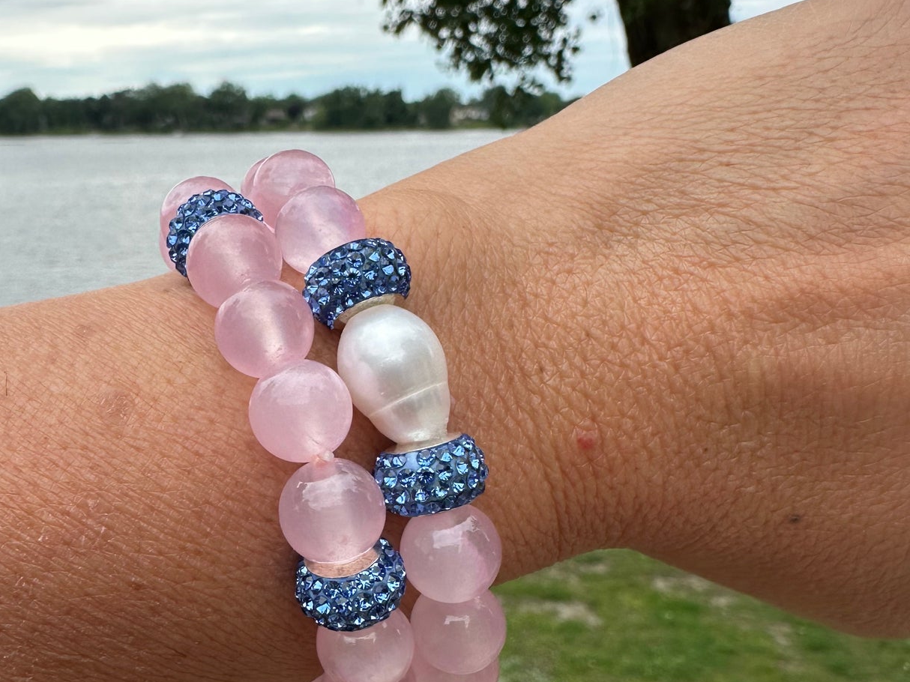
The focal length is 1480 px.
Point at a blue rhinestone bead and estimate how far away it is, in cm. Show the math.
Position in the image: (432, 477)
Opposite edges: (380, 487), (486, 465)
Size in pixels = √((486 - 380)² + (487 - 465)²) = 108 px
Actual size ≈ 1.1 cm
Distance = focal length · actual size / size in pixels = 1480 · 1.1 / 108 = 15.1 cm
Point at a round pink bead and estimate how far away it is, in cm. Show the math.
Position in the image: (331, 512)
Opposite edges: (279, 506), (384, 516)
Size in pixels = √((384 - 279)² + (516 - 506)²) = 105 px
Actual size ≈ 1.1 cm
Distance = focal length · actual size / size in pixels = 1480 · 1.1 / 105 = 15.5 cm
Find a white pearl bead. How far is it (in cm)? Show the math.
Position in the image: (395, 372)
Opposite edges: (364, 310), (429, 440)
Size in pixels = √((429 - 364)² + (440 - 310)²) = 145 px
Actual size ≈ 1.5 cm
Distance = focal length · actual size / size in pixels = 1480 · 1.5 / 145 = 15.3 cm
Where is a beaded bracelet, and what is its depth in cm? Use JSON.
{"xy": [321, 423], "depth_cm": 15.3}
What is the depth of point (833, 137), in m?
0.176
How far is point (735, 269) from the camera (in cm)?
17.2
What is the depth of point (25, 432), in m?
0.148
